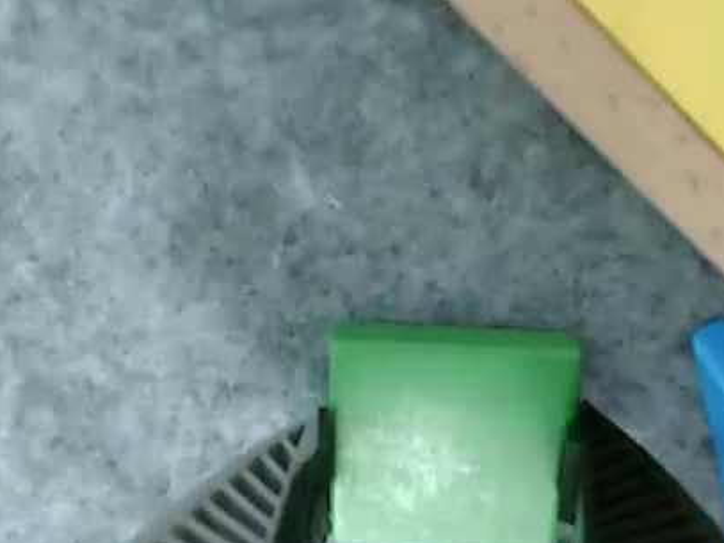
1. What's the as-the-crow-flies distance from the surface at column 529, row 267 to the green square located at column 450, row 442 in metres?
0.027 m.
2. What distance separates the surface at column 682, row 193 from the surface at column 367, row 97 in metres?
0.043 m.
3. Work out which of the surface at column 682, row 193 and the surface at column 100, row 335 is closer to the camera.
The surface at column 682, row 193.
